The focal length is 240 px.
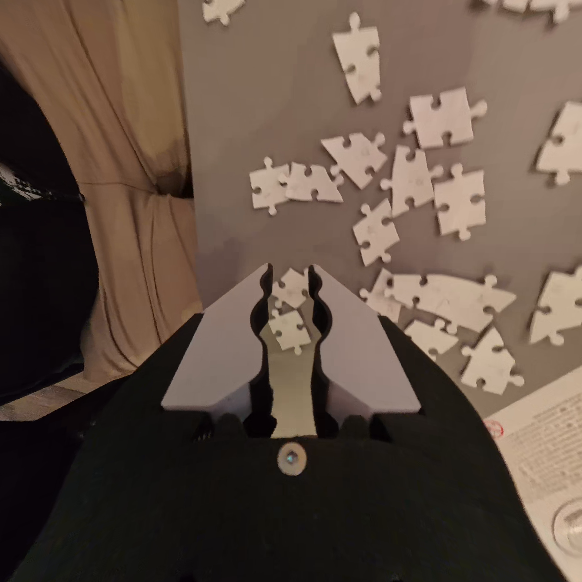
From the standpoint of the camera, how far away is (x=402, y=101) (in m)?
0.15

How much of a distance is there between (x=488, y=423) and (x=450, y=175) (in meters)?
0.16

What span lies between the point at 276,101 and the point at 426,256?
147 mm

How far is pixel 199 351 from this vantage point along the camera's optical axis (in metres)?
0.08

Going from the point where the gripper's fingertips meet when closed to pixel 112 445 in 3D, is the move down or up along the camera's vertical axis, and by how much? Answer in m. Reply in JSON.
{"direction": "down", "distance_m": 0.050}

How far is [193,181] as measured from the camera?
200 mm

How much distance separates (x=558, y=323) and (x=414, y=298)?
0.246ft

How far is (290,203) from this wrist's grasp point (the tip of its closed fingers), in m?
0.06

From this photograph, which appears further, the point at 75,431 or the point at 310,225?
the point at 75,431

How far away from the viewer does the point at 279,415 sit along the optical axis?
21.2 centimetres

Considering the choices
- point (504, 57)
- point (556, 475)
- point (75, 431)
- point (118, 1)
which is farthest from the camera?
point (75, 431)

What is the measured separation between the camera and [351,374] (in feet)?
0.23

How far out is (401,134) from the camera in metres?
0.15

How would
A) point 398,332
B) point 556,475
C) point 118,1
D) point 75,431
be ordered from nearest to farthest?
point 398,332, point 556,475, point 118,1, point 75,431

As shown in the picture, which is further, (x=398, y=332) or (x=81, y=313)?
(x=81, y=313)

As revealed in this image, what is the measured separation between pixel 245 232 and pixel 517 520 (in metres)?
0.19

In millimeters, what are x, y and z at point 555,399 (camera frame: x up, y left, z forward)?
(-65, -160, 147)

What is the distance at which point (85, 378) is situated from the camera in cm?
31.8

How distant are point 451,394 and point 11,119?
13.87 inches

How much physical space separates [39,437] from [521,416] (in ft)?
1.33

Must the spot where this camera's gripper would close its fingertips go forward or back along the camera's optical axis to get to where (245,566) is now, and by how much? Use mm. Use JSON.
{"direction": "back", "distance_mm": 115}

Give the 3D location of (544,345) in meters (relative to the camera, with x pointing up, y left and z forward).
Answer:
(-0.032, -0.150, 0.145)

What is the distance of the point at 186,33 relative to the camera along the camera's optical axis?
180 mm

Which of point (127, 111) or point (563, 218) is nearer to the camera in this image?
point (563, 218)

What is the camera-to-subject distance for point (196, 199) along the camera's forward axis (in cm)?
20.3

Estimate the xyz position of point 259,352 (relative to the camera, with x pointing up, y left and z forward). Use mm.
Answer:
(-20, 10, 79)

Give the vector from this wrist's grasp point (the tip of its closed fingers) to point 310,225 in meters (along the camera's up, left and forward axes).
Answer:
(0.032, -0.013, 0.024)
